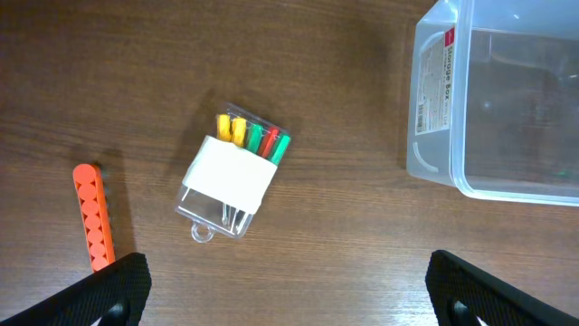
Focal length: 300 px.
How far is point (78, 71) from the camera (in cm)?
27.6
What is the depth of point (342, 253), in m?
0.301
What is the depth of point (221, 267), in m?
0.290
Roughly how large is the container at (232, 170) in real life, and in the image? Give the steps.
True span ≈ 13.5 cm
Edge pixels: (197, 241), (259, 117)
Span in pixels = √((259 - 197)² + (241 - 117)²) = 139 px
